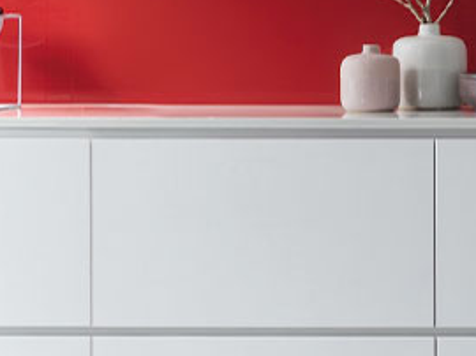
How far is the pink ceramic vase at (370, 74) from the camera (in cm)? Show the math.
Opposite edges: (369, 43), (369, 113)
Physical size: about 17.3 cm
Apparent size = 113 - 43 = 70 px
Focal length: about 1300 px
Depth = focal length * physical size / apparent size = 1300 * 17.3 / 70 = 321.3 cm
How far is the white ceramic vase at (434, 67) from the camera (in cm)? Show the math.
Opposite edges: (430, 22), (430, 110)
Physical size: about 22.2 cm
Apparent size = 110 - 22 = 88 px
Depth = focal length * physical size / apparent size = 1300 * 22.2 / 88 = 328.0 cm
